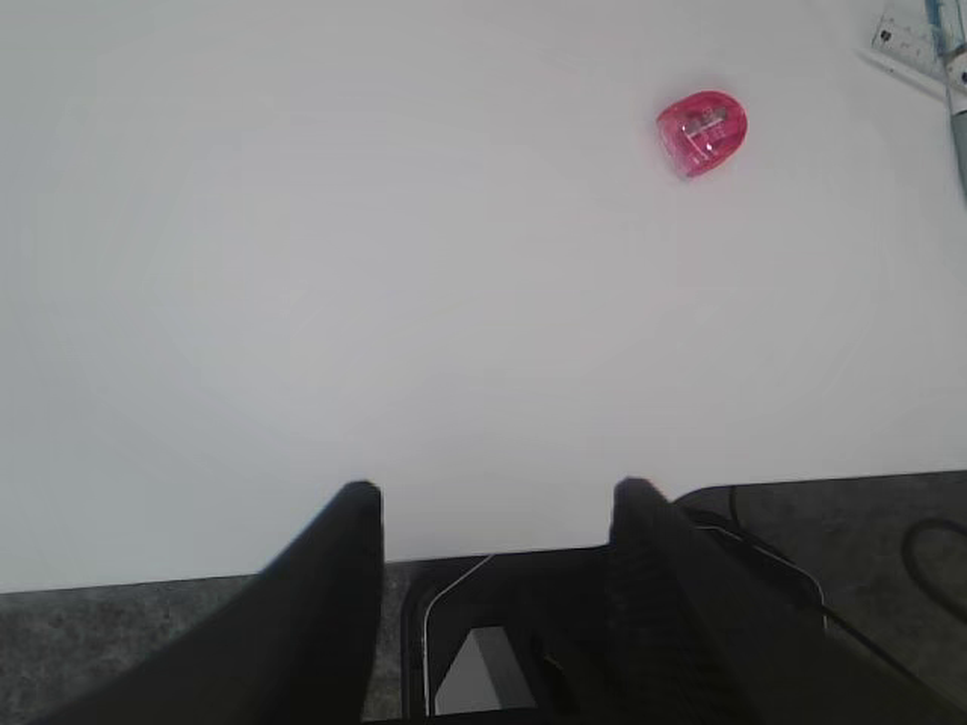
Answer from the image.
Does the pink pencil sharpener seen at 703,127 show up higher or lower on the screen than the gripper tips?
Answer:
higher
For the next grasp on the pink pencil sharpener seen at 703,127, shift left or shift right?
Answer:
right
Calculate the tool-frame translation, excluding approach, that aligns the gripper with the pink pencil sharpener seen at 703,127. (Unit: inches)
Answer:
4.1 right, 1.5 up
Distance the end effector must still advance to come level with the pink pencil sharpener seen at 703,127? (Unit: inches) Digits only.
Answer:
11.1
